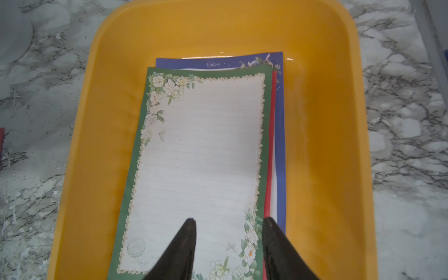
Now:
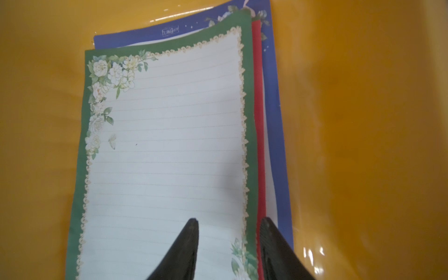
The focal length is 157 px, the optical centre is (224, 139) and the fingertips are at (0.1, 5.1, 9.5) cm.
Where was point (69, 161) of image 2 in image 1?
[127, 145]
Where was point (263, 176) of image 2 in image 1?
[270, 169]
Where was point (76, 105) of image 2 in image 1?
[136, 105]
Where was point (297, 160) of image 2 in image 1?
[293, 161]
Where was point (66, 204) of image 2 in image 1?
[122, 176]
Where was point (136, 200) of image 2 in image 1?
[176, 178]
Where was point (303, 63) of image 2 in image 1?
[301, 100]
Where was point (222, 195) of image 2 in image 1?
[241, 179]
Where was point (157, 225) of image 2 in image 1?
[190, 198]
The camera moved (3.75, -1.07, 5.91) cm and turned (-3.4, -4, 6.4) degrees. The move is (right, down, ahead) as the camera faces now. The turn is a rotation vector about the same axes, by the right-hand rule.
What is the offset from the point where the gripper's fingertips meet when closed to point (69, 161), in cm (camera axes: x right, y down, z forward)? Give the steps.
Same point in image 1: (127, 145)
Lens distortion: small
With the camera's turn undone = (127, 145) rotated by (3.4, 4, -6.4) degrees = (142, 145)
Disparity in x = 142 − 69 = 73 px
Pixels from centre = 142 − 224 = -82 px
Depth = (focal length × move right − pixels from centre × move ahead) ÷ disparity = (157 × 3.75 − (-82) × 5.91) ÷ 73 = (588.75 − (-484.62)) ÷ 73 = 1073.37 ÷ 73 = 14.7 cm
Right of the camera = (x − centre x) × depth ÷ focal length = (69 − 224) × 14.7 ÷ 157 = -14.5 cm
Down from the camera = (y − centre y) × depth ÷ focal length = (161 − 139) × 14.7 ÷ 157 = 2.1 cm
Offset = (right, down, depth) − fingertips = (-14.5, 2.1, 14.7) − (0.1, 5.1, 9.5) = (-14.6, -3.0, 5.2) cm
Between the fingers? no
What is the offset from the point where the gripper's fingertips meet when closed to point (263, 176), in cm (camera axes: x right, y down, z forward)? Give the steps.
Same point in image 1: (270, 169)
Lens distortion: small
With the camera's turn undone = (270, 169) rotated by (3.4, 4, -6.4) degrees = (284, 154)
Disparity in y = 154 − 176 = -22 px
Pixels from centre = 154 − 139 = 15 px
Depth = (focal length × move down − pixels from centre × move ahead) ÷ disparity = (157 × (-1.07) − 15 × 5.91) ÷ (-22) = (-167.99 − 88.65) ÷ (-22) = -256.64 ÷ (-22) = 11.7 cm
Right of the camera ≈ 2.9 cm
Down from the camera ≈ 2.6 cm
Offset = (right, down, depth) − fingertips = (2.9, 2.6, 11.7) − (0.1, 5.1, 9.5) = (2.8, -2.5, 2.2) cm
Between the fingers? no
